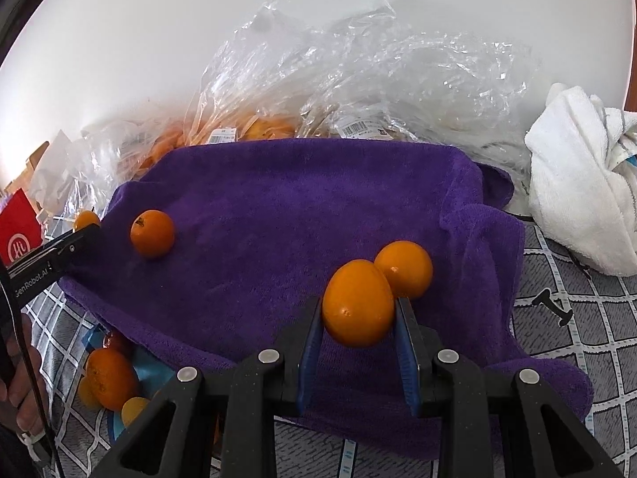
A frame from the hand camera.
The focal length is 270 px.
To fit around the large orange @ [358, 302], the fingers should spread 1 inch.
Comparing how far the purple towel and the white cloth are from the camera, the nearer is the white cloth.
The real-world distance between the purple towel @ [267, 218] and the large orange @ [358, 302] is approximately 5 inches.
